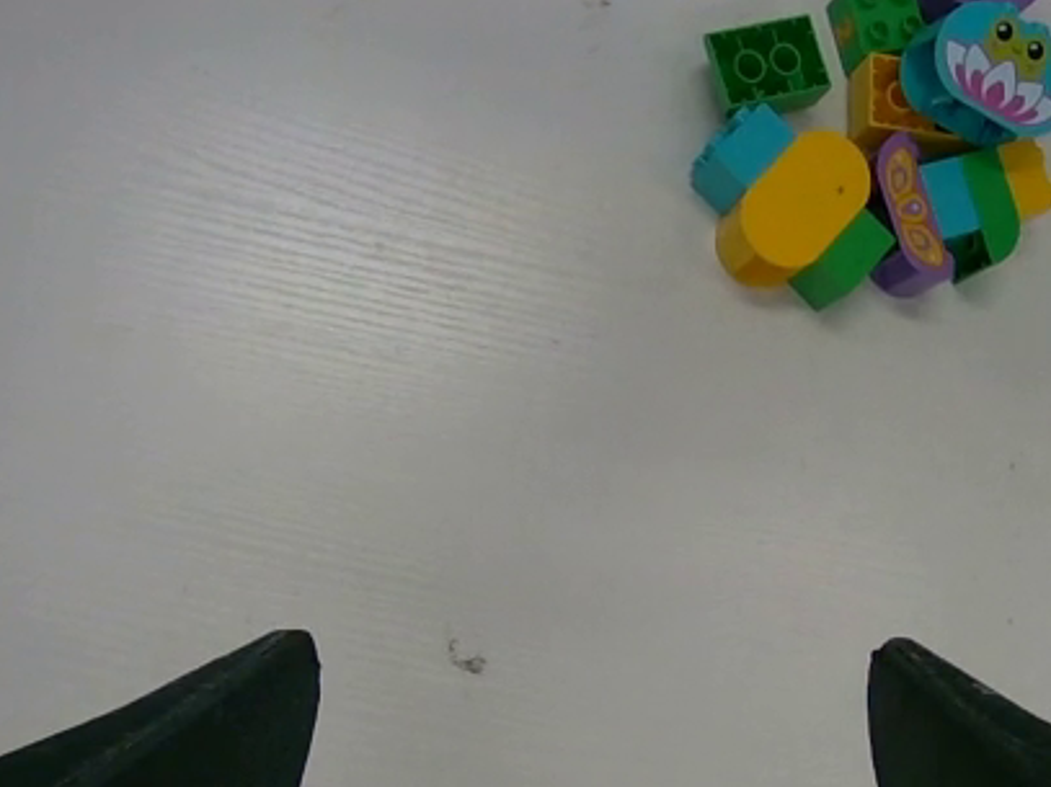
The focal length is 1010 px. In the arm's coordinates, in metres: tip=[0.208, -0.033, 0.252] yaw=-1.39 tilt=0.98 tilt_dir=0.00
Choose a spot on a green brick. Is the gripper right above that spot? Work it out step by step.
Green brick: at (768, 60)
Spot straight below the gripper: (451, 629)
Offset right in the picture ≈ 0.120 m
Offset up in the picture ≈ 0.227 m
Picture right, in the arm's axes = (cos(yaw), sin(yaw)) = (cos(-1.39), sin(-1.39)) = (0.180, -0.984)
Picture up, in the arm's axes = (-sin(yaw), cos(yaw)) = (0.984, 0.180)
Move = offset right · picture right + offset up · picture up = 0.120 · (0.180, -0.984) + 0.227 · (0.984, 0.180) = (0.245, -0.077) m
New position = tip + move = (0.208, -0.033) + (0.245, -0.077) = (0.453, -0.110) m
Distance to move = √(0.245² + (-0.077)²) = 0.257 m
Lined up (within 0.02 m)? 0.257 ≥ 0.02, so no
